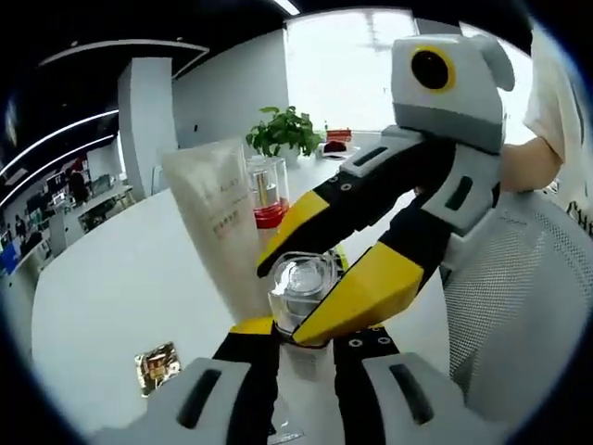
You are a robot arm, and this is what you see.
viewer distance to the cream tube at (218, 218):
9.9 centimetres
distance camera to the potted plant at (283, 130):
84.8 centimetres
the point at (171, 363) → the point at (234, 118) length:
294.5 centimetres
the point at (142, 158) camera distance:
182.3 centimetres
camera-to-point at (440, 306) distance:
17.7 centimetres
